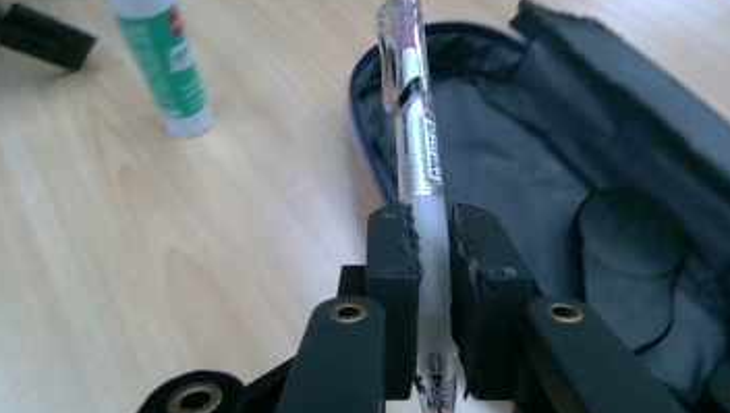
larger camera distance the spot at pixel (108, 233) or the spot at pixel (320, 389):
The spot at pixel (108, 233)
larger camera distance the spot at pixel (19, 264) or the spot at pixel (621, 304):
The spot at pixel (19, 264)
larger camera distance the spot at pixel (484, 306) or the spot at pixel (328, 119):
The spot at pixel (328, 119)
